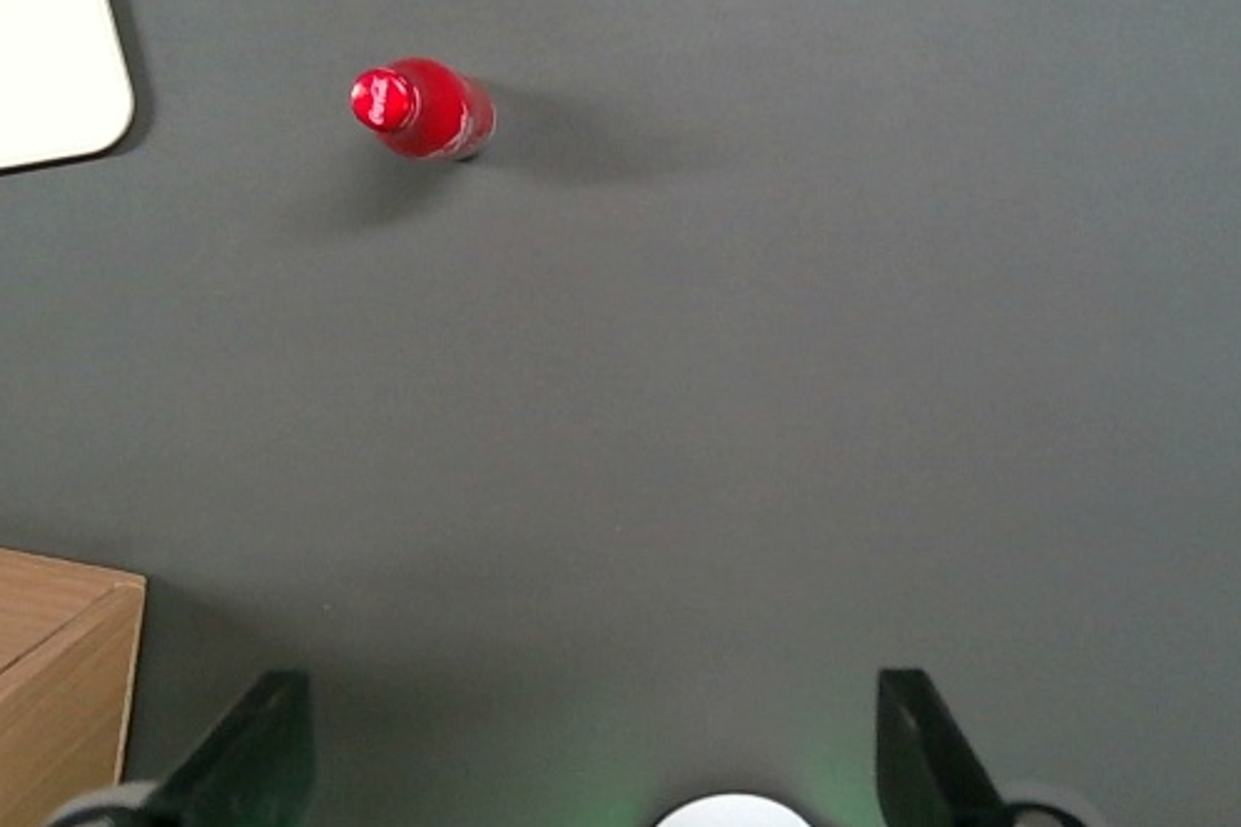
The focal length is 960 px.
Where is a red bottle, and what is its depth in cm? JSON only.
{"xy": [429, 113], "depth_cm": 47.7}
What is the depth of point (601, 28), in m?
0.605
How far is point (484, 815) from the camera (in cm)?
71.0
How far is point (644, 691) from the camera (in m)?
0.695
